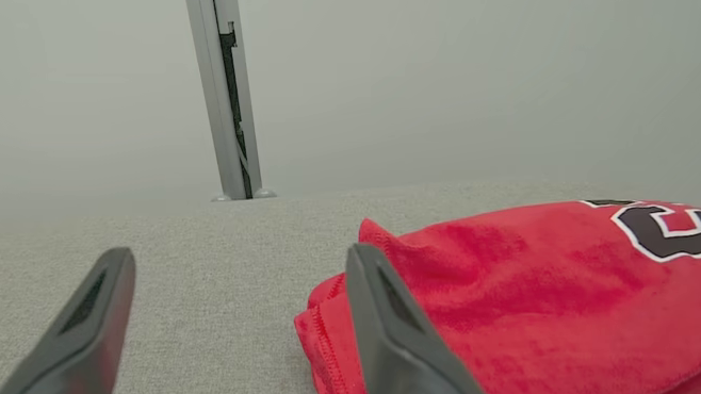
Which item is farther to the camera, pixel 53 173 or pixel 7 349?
pixel 53 173

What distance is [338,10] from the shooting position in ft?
2.298

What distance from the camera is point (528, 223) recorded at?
304 millimetres

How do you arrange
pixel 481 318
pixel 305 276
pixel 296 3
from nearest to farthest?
pixel 481 318 < pixel 305 276 < pixel 296 3

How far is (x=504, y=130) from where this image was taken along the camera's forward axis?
0.794 meters

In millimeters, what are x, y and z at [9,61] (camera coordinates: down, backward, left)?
(-198, -671, 493)

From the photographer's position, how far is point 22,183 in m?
0.756

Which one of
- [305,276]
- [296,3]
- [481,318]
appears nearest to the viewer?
[481,318]

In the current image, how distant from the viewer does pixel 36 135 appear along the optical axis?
0.724 meters

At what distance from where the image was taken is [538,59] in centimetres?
74.9

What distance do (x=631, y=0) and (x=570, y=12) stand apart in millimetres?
70

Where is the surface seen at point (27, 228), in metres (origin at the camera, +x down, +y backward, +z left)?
(0.033, -0.468, 0.318)

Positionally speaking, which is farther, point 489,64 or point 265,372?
point 489,64

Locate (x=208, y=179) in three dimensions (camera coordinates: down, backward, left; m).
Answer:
(-0.026, -0.785, 0.218)

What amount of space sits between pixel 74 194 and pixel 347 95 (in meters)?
0.458

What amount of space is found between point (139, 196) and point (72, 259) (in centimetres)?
38.1

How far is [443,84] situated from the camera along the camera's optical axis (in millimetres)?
757

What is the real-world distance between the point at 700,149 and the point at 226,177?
0.661 meters

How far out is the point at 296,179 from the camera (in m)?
0.805

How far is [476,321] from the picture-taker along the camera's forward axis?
27.7 cm

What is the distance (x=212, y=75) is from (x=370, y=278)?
67.5 centimetres

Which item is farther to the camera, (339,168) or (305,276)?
(339,168)

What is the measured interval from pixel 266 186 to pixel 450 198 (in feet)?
1.273
